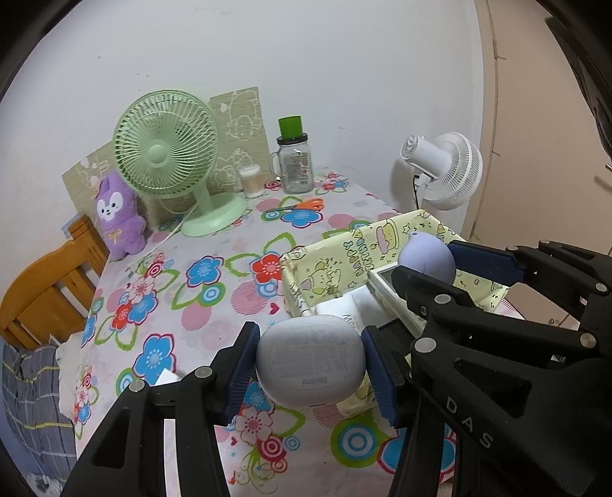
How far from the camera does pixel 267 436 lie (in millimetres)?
191

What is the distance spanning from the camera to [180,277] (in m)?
0.384

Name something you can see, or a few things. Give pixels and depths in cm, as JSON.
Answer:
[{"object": "floral tablecloth", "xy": [199, 298], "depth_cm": 34.0}, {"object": "pale grey earbud case", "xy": [309, 362], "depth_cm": 9.7}]

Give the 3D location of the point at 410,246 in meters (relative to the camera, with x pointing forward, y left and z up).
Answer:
(0.134, -0.062, 0.013)

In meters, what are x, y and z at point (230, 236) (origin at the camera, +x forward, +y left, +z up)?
(0.456, 0.157, 0.063)

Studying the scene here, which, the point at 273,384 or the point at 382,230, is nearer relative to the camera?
the point at 273,384

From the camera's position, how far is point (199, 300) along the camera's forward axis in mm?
337

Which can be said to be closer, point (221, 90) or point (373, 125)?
point (221, 90)

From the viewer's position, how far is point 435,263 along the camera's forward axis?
12.6 cm

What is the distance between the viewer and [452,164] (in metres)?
0.594

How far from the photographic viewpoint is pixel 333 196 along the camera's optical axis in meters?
0.523

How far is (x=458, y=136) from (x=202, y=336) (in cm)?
86.9

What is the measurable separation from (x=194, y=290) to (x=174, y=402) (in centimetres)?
32.3

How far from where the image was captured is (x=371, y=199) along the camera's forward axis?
1.624 feet

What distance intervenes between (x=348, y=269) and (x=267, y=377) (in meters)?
0.194

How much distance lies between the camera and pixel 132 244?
0.457 m

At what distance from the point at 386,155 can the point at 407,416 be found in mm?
854

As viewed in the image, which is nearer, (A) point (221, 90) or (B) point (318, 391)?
(B) point (318, 391)
